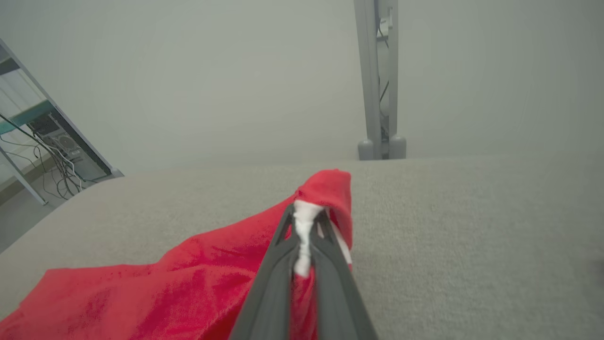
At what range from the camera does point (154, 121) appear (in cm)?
70.1

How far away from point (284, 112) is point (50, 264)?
506mm

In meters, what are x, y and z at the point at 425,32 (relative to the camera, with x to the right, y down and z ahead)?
(0.225, -0.286, 0.415)

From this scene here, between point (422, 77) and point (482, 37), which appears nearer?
point (482, 37)

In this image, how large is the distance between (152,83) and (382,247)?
71.2cm

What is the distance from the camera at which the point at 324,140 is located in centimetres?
61.3

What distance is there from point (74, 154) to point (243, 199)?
66.85 inches

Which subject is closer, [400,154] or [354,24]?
[354,24]

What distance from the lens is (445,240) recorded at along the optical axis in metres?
0.19

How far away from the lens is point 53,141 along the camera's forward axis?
1327 millimetres

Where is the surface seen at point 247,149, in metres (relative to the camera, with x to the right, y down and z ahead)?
(-0.160, -0.116, 0.693)

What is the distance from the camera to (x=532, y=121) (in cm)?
45.5

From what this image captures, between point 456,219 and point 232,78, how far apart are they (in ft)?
1.81

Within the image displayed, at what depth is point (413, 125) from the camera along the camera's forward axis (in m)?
0.54

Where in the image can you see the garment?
[188,288]

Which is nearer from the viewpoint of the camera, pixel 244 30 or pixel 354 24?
pixel 354 24

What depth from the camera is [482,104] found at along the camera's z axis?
0.46m

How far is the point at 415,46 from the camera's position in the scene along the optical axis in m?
0.43
